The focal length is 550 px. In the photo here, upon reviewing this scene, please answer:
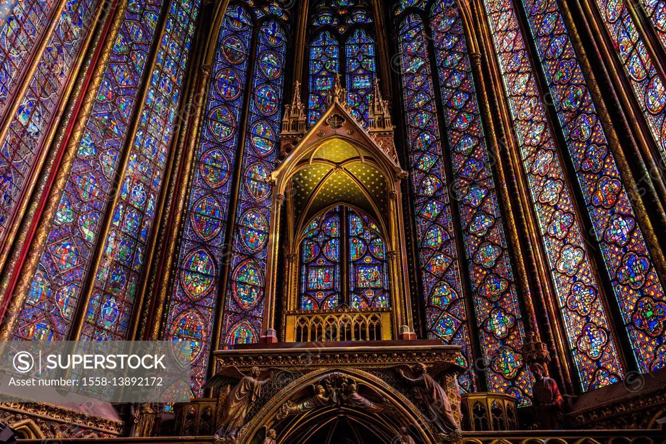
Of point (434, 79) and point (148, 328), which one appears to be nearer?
point (148, 328)

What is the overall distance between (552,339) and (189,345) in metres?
6.64

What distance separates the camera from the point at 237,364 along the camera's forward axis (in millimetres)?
6770

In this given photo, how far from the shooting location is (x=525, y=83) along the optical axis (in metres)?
11.3

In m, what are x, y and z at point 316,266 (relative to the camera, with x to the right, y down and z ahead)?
(-0.37, 0.99, 12.38)

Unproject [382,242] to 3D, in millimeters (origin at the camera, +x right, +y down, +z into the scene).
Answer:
(1124, 461, 12641)

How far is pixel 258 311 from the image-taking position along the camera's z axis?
11.7m

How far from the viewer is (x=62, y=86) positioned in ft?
32.0

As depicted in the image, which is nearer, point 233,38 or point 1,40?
point 1,40

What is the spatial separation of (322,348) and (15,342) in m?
4.73

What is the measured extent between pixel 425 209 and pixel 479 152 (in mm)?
1736

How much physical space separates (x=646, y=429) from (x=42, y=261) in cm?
893

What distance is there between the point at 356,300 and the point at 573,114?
560 cm

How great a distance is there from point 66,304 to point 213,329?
288cm

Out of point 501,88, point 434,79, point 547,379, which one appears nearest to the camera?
point 547,379

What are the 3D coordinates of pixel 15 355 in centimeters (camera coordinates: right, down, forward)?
(-462, 194, 805)

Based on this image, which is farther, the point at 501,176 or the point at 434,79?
the point at 434,79

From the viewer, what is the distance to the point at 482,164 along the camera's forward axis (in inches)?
469

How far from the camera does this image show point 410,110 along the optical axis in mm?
14211

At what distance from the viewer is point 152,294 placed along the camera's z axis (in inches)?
421

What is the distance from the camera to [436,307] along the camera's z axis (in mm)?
11180

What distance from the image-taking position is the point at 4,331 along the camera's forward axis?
7.60 m

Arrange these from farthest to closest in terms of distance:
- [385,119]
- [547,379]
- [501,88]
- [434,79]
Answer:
[434,79]
[501,88]
[385,119]
[547,379]
